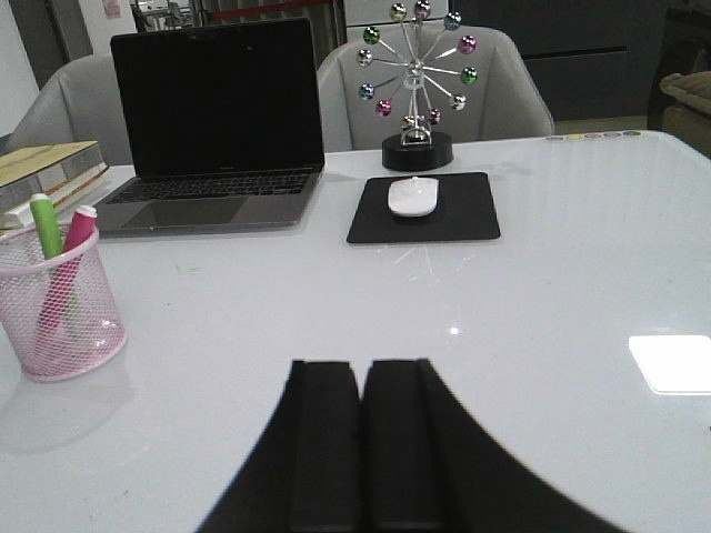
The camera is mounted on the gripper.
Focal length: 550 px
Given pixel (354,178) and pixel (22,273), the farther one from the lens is pixel (354,178).
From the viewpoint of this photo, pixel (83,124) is 1.20 meters away.
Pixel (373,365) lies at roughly 0.11 meters from the camera.
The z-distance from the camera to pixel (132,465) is 0.34 meters.
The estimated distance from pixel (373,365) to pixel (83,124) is 1.28 meters.
